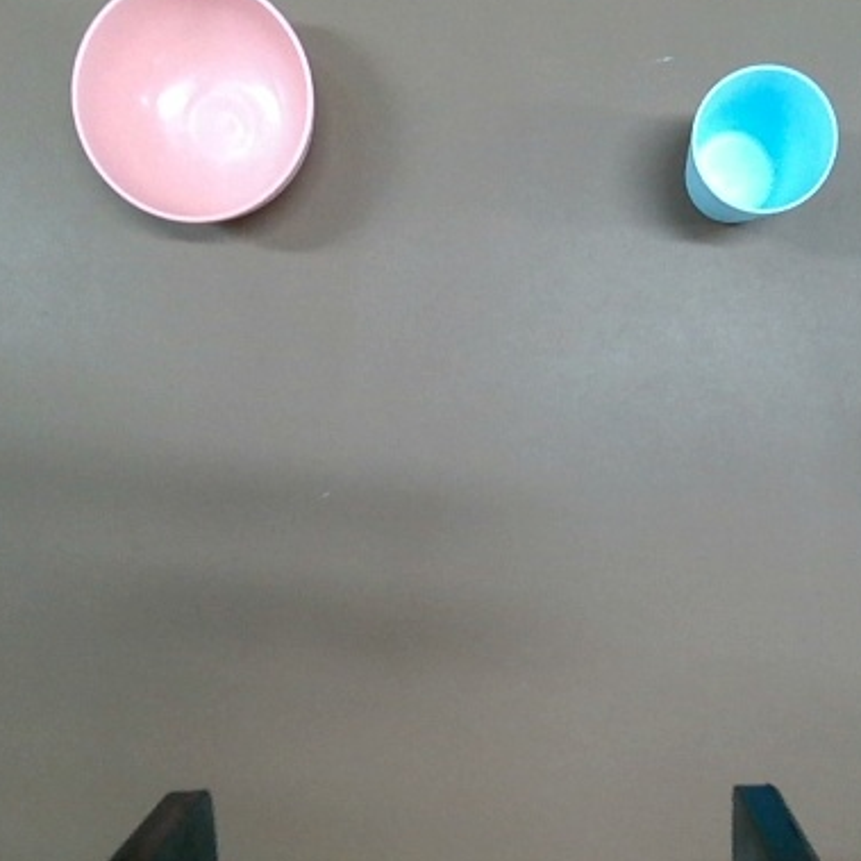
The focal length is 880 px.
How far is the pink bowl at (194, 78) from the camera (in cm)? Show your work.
Physical size ≈ 13.3 cm
Opposite edges: (73, 96), (312, 96)
Size in the image = 312 - 73 = 239 px
Distance from the camera = focal length * physical size / size in the image = 880 * 13.3 / 239 = 49.0 cm
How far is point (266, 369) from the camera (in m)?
0.553
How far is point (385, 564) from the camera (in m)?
0.566
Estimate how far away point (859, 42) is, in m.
0.532
